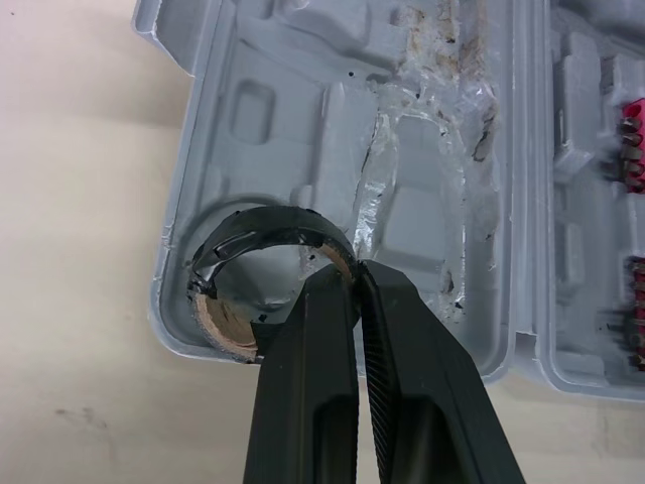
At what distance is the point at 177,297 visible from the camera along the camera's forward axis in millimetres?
110

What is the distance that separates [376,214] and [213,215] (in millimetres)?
59

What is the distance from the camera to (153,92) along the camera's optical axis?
138 mm

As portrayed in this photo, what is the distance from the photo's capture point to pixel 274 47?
0.143 meters

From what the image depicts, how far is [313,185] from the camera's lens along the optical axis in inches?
5.23

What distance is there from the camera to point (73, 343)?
4.70 inches

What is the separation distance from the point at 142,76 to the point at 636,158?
0.215m

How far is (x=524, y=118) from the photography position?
0.517ft

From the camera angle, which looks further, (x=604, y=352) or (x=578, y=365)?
(x=604, y=352)

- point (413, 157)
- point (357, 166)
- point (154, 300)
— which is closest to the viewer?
point (154, 300)

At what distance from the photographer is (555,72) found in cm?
17.6

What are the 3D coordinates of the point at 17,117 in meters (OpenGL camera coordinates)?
(-0.097, 0.041, -0.124)

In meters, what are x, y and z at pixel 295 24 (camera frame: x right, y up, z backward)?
(-0.009, 0.080, -0.141)

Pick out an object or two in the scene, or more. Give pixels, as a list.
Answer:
- black tape roll [264,264]

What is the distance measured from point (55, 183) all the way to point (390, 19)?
142 mm

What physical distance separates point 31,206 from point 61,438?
7.0 centimetres

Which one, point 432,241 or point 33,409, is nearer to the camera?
point 33,409

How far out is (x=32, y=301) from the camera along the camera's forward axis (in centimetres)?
11.8
